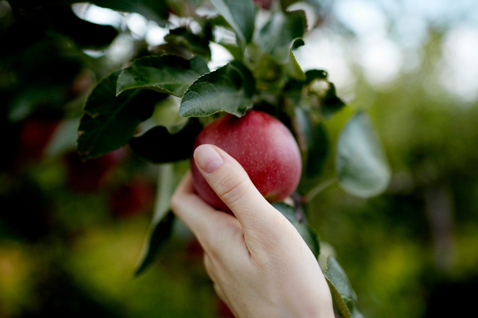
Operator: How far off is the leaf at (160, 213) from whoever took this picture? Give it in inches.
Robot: 10.1 inches
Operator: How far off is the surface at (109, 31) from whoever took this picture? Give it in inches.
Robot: 9.5 inches
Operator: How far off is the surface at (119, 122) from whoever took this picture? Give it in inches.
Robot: 7.3 inches
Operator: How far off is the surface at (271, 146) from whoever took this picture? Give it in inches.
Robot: 7.2 inches
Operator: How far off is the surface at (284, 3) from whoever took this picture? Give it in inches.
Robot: 9.2 inches
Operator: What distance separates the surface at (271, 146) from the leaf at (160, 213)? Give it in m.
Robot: 0.108 meters
